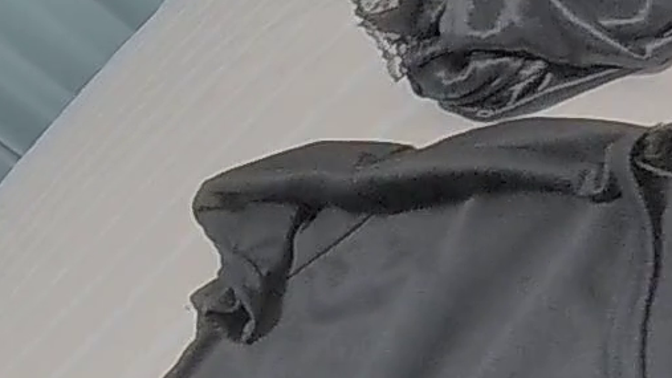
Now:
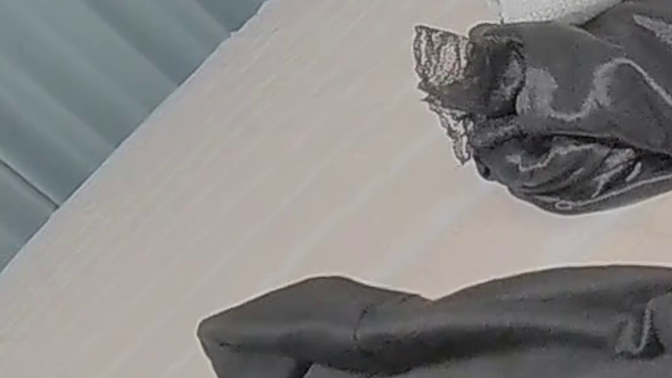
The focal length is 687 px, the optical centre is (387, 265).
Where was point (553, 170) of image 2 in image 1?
[472, 82]
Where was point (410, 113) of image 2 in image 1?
[353, 39]
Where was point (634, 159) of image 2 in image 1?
[544, 69]
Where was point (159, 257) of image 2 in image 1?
[123, 192]
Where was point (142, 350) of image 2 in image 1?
[110, 276]
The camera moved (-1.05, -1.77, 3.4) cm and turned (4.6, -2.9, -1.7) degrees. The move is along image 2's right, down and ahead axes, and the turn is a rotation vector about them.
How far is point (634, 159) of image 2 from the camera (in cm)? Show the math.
Same point in image 1: (544, 69)
Lens distortion: too large to triangulate
Estimated depth: about 24.3 cm
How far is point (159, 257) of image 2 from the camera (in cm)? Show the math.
Same point in image 1: (123, 192)
Lens distortion: too large to triangulate
Estimated depth: about 57.9 cm
